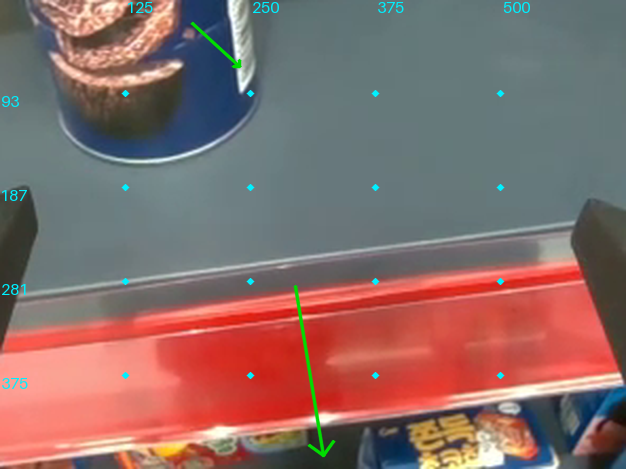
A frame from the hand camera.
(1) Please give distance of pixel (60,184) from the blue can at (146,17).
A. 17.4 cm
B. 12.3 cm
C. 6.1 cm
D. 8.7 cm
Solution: C. 6.1 cm
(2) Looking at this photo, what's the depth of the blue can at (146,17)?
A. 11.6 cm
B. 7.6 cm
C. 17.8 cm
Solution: C. 17.8 cm
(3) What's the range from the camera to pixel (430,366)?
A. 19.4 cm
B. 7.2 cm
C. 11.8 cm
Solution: A. 19.4 cm
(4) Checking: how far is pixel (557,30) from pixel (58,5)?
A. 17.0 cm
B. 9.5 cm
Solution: A. 17.0 cm
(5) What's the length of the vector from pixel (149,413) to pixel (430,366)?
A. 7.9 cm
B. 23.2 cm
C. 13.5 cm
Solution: A. 7.9 cm
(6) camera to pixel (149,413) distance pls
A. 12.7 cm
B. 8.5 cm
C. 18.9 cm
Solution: C. 18.9 cm
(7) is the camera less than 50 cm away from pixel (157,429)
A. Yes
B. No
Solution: A. Yes
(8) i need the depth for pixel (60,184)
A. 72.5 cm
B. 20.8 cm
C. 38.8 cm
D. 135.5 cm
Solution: B. 20.8 cm
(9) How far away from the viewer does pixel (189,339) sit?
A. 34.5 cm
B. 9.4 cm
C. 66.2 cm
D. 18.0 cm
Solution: D. 18.0 cm
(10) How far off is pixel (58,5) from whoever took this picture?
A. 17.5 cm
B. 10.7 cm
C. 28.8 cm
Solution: A. 17.5 cm
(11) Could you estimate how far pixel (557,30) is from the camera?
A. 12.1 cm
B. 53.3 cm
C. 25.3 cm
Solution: C. 25.3 cm
